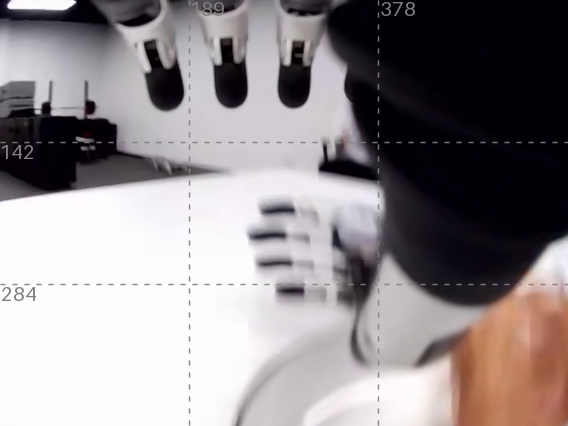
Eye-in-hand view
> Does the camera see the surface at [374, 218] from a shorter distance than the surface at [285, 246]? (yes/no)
yes
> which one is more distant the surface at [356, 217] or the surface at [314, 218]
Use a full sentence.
Looking at the surface at [356, 217] and the surface at [314, 218], the one further back is the surface at [314, 218].
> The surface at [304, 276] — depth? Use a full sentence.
The surface at [304, 276] lies at roughly 30.0 centimeters from the camera.
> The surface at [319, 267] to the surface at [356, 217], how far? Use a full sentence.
The surface at [356, 217] lies at a distance from the surface at [319, 267] of about 11.1 centimeters.
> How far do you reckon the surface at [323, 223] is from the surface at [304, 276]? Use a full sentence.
Going straight from the surface at [323, 223] to the surface at [304, 276] covers 4.4 centimeters.
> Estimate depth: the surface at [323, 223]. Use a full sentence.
The surface at [323, 223] has a depth from the camera of 28.6 centimeters.
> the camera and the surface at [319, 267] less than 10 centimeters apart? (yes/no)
no
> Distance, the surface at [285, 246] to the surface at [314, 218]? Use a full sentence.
The actual distance between the surface at [285, 246] and the surface at [314, 218] is close to 3.2 centimeters.
